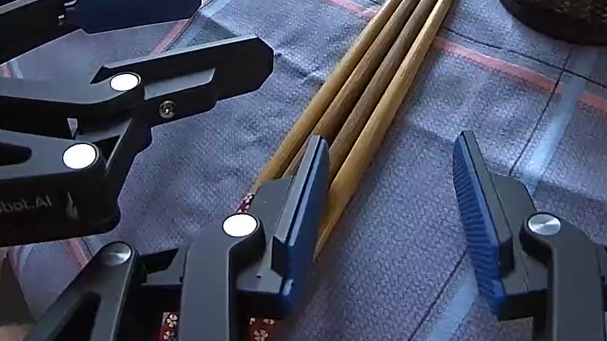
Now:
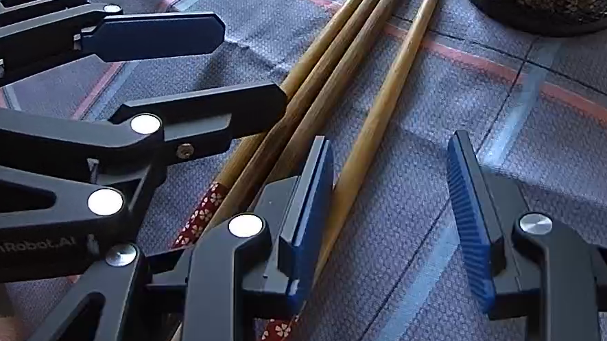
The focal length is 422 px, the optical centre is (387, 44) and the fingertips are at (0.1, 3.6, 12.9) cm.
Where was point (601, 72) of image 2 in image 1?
out of view
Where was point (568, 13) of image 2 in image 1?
[606, 22]
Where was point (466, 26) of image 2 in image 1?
[504, 35]
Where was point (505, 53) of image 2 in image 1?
[544, 62]
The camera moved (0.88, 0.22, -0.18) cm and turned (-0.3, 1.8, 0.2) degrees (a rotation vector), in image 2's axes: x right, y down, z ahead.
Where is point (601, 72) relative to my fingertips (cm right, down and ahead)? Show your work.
Same point in image 1: out of view, so can't triangulate
Depth ≈ 13.3 cm
Right of the camera ≈ 7.4 cm
Down from the camera ≈ 1.0 cm
From the fingertips = (right, down, depth) - fingertips = (7.4, 1.0, 13.3) - (0.1, 3.6, 12.9) = (7.3, -2.6, 0.4) cm
Would closing now pinch that exact spot? no
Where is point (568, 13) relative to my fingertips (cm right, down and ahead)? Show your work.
Same point in image 1: (606, 22)
Lens distortion: too large to triangulate
Depth ≈ 14.2 cm
Right of the camera ≈ 6.5 cm
Down from the camera ≈ -1.1 cm
From the fingertips = (right, down, depth) - fingertips = (6.5, -1.1, 14.2) - (0.1, 3.6, 12.9) = (6.4, -4.7, 1.3) cm
Would closing now pinch that exact spot? no
